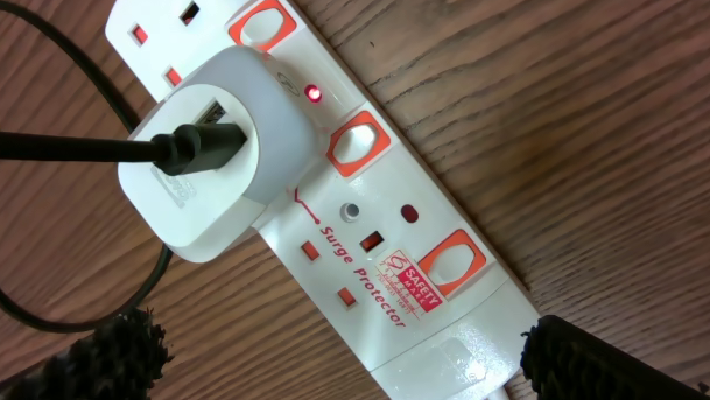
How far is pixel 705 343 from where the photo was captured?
14.0cm

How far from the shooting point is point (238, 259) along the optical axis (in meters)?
0.183

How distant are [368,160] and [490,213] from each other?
55mm

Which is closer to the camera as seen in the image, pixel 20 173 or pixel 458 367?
pixel 458 367

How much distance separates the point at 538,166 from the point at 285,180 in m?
0.095

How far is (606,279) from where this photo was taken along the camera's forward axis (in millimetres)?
144

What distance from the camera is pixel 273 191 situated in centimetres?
11.4

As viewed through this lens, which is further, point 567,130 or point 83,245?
point 83,245

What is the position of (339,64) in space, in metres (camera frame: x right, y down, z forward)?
(-0.006, -0.049, 0.137)

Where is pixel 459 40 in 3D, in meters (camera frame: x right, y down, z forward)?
(0.040, -0.060, 0.142)

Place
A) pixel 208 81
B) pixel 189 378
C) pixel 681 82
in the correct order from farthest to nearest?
pixel 189 378
pixel 681 82
pixel 208 81

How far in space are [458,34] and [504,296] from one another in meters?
0.097

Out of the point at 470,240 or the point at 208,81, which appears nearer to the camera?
the point at 208,81

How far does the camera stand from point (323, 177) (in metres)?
0.137

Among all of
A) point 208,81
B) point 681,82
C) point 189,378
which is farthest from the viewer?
point 189,378

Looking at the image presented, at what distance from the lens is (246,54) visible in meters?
0.108

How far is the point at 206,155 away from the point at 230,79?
0.084ft

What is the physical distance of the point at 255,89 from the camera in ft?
0.344

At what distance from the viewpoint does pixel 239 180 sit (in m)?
0.108

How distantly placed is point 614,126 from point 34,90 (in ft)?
0.889

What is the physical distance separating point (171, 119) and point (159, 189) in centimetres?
2.2

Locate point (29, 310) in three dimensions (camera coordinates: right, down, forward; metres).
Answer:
(-0.197, 0.067, 0.226)

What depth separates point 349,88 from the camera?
0.442 ft
